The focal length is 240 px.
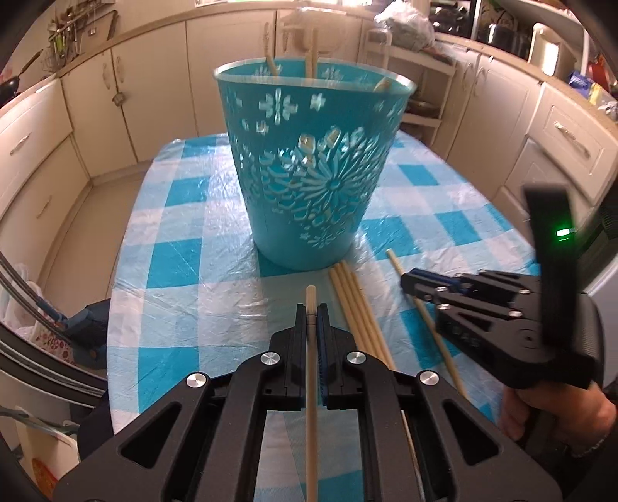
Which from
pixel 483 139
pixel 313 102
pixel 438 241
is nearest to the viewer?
pixel 313 102

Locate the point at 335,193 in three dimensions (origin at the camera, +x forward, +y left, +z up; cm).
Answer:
(13.6, -1.7, 3.4)

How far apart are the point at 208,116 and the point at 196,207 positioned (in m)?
0.917

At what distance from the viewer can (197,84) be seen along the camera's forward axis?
0.759m

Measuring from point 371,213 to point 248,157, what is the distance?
17.6cm

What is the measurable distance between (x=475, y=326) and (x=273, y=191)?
0.140 meters

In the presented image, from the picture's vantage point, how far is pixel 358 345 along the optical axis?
164mm

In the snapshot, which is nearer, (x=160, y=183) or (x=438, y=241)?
(x=438, y=241)

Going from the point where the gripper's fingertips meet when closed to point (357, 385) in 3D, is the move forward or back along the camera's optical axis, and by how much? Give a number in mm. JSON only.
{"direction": "back", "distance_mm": 63}

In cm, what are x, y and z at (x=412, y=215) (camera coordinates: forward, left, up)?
(26.9, -12.9, 4.4)

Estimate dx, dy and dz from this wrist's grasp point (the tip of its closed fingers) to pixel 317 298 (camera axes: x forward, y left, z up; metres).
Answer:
(0.063, -0.009, -0.004)

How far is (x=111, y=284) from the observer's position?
2.046ft

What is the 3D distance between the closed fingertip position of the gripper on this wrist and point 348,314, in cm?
6.3

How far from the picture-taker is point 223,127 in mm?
961

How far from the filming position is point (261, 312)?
0.182m

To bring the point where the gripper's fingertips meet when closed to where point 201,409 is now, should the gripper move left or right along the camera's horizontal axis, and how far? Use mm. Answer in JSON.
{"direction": "left", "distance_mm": 30}

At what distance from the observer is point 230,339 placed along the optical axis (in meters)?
0.165

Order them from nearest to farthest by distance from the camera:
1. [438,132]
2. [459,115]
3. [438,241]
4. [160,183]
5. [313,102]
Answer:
[313,102] → [438,241] → [160,183] → [459,115] → [438,132]

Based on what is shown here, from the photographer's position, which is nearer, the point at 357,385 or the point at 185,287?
the point at 357,385

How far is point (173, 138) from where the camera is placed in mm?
928

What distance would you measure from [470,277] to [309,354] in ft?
0.484

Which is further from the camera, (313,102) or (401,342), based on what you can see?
(401,342)

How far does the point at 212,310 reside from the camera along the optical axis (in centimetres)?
17.8

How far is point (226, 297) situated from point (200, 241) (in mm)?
71

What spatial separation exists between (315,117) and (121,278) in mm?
225

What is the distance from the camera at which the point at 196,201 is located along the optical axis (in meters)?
0.256

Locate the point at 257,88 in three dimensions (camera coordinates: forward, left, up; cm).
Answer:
(8.6, 2.2, 7.2)
